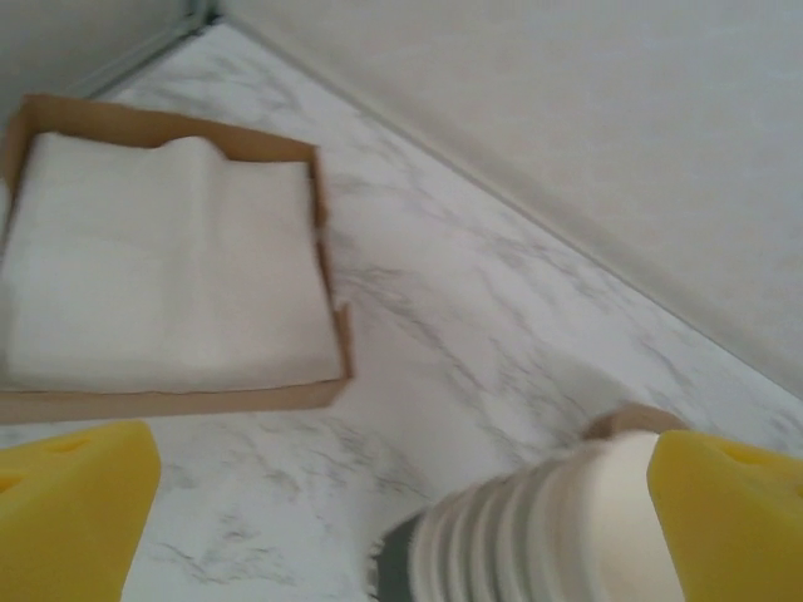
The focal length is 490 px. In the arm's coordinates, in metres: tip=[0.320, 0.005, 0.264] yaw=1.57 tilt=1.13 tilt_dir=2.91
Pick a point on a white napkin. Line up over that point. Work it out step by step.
White napkin: pixel (159, 269)
Spot straight below the gripper: (217, 552)
Error right in the picture ≈ -0.075 m
Error up in the picture ≈ 0.163 m
Picture right, in the arm's axes = (cos(yaw), sin(yaw)) = (cos(1.57), sin(1.57)) = (0.001, 1.000)
Picture up, in the arm's axes = (-sin(yaw), cos(yaw)) = (-1.000, 0.001)
Move = error right * picture right + error up * picture up = -0.075 * (0.001, 1.000) + 0.163 * (-1.000, 0.001) = (-0.163, -0.075) m
Goal = tip + move = (0.320, 0.005) + (-0.163, -0.075) = (0.157, -0.070) m
Distance to move = sqrt((-0.163)^2 + (-0.075)^2) = 0.179 m
Lined up to begin with (within 0.02 m)? 0.179 >= 0.02, so no
